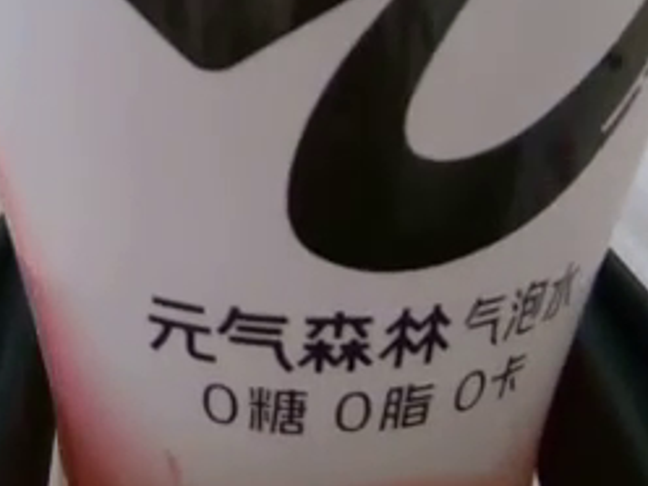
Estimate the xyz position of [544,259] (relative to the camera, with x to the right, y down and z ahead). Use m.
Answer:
(0.017, 0.001, 0.072)

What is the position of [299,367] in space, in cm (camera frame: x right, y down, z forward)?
(-0.2, 1.0, 7.0)

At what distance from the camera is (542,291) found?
7.5 centimetres

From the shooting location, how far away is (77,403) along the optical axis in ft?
0.265

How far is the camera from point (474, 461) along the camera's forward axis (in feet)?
0.274

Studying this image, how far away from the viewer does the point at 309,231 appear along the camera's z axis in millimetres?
62

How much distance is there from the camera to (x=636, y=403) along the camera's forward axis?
8.8cm

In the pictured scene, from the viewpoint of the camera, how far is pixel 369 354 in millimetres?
70

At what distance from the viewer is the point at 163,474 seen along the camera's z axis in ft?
0.258

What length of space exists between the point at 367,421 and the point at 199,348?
0.053 feet

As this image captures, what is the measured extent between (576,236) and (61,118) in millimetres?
43

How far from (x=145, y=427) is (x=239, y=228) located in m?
0.024

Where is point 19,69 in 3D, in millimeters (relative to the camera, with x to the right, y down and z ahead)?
(-22, -13, 60)

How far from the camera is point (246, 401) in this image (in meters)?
0.072

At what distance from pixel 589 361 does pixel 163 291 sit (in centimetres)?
4.9

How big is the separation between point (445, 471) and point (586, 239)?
0.082ft

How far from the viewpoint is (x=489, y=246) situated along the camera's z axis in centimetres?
6.8

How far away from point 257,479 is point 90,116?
37 mm
